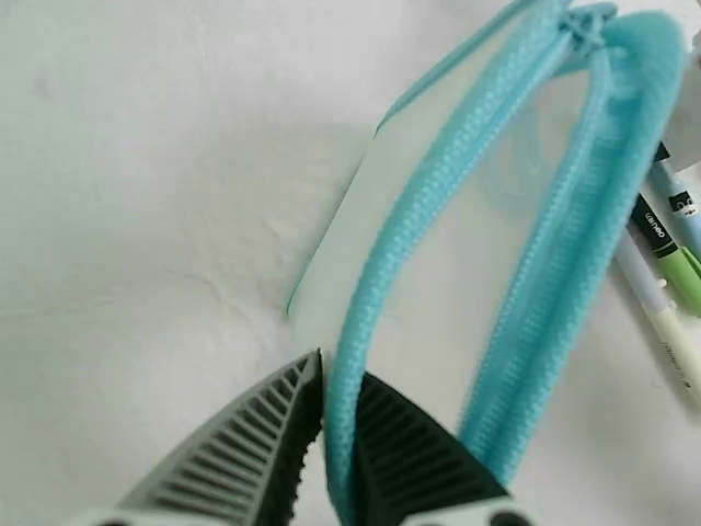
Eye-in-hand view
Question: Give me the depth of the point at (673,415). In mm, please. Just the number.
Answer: 278

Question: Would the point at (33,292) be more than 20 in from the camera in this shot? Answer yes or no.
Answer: no

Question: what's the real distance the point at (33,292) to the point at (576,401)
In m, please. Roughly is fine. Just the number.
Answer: 0.34

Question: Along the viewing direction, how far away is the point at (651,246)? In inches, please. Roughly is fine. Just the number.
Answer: 11

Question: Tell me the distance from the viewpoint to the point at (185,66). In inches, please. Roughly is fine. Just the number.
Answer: 13

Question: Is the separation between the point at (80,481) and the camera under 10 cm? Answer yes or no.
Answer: no

